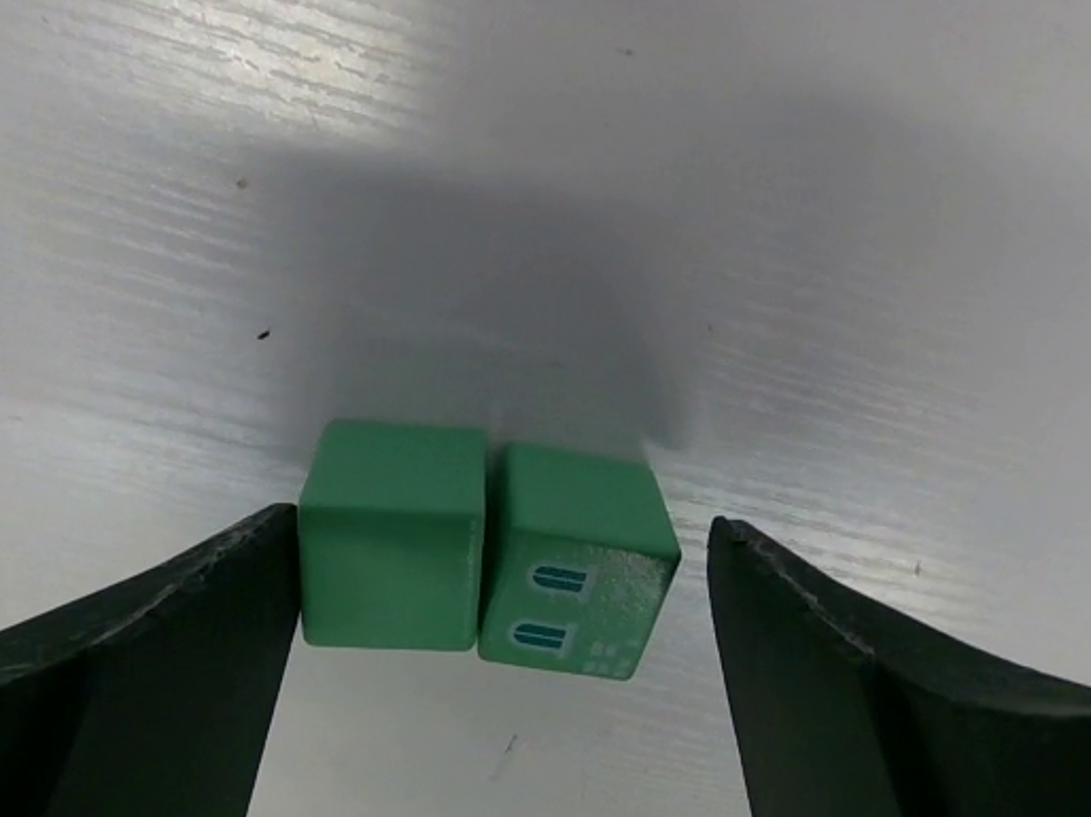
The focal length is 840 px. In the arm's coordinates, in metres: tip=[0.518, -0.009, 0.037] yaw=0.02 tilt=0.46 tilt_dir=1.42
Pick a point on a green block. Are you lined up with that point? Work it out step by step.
Green block: at (393, 497)
Spot straight below the gripper: (503, 529)
Offset right in the image ~ -0.018 m
Offset up in the image ~ 0.013 m
Image right, in the arm's axes = (cos(yaw), sin(yaw)) = (cos(0.02), sin(0.02)) = (1.000, 0.020)
Image up, in the arm's axes = (-sin(yaw), cos(yaw)) = (-0.020, 1.000)
Move = offset right * image right + offset up * image up = -0.018 * (1.000, 0.020) + 0.013 * (-0.020, 1.000) = (-0.018, 0.013) m
New position = tip + move = (0.518, -0.009) + (-0.018, 0.013) = (0.500, 0.004) m
Distance to move = sqrt((-0.018)**2 + 0.013**2) = 0.022 m
Lined up (within 0.02 m)? 0.022 >= 0.02, so no
